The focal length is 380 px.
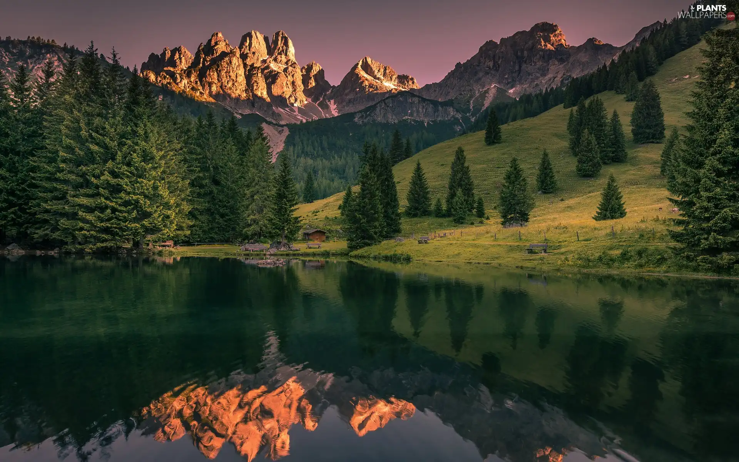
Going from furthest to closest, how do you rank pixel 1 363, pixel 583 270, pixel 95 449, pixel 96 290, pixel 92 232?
pixel 92 232
pixel 583 270
pixel 96 290
pixel 1 363
pixel 95 449

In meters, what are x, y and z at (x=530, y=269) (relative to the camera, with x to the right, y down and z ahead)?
(20.68, 4.95, 48.19)

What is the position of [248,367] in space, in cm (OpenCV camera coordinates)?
(-527, 596, 1639)

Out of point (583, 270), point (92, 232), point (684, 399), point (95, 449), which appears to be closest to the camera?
point (95, 449)

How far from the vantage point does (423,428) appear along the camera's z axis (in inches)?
468

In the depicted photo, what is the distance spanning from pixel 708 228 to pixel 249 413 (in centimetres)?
4404

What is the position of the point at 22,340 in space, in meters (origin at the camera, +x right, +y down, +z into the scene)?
(-17.49, 5.55, 18.98)

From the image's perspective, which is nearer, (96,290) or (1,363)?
(1,363)

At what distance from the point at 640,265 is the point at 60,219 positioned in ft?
287

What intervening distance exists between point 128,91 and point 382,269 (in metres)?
66.0

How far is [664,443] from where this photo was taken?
10617mm

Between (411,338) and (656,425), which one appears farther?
(411,338)

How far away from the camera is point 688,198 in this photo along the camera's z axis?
38.2m

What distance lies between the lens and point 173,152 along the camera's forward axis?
79.3m

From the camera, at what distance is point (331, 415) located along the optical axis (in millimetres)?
12672

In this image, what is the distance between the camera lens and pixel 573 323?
76.4ft

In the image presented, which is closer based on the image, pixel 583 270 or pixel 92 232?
pixel 583 270

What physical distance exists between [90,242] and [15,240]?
16577mm

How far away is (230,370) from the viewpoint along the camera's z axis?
16000mm

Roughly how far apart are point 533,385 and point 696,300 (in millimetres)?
23258

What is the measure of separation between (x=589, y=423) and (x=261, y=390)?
11.2 meters

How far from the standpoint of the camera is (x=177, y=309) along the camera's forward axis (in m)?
27.0

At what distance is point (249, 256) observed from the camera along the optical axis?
231 feet
